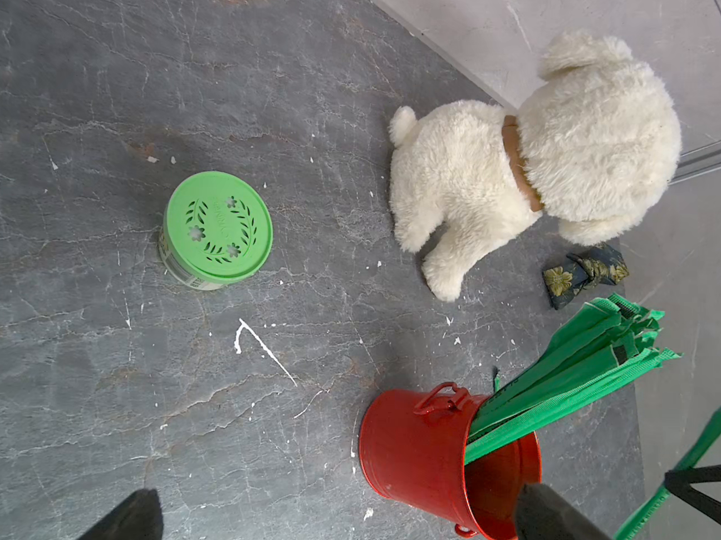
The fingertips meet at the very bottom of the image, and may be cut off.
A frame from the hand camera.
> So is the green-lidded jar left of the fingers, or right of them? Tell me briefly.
Easy: left.
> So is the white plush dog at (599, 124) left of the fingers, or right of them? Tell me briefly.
Easy: right.
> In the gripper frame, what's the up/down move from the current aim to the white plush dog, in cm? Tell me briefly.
Looks like 7.3cm up.
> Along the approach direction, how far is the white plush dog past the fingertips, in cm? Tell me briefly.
23.3cm or so.
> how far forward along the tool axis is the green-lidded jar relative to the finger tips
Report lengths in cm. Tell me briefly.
16.6cm forward.
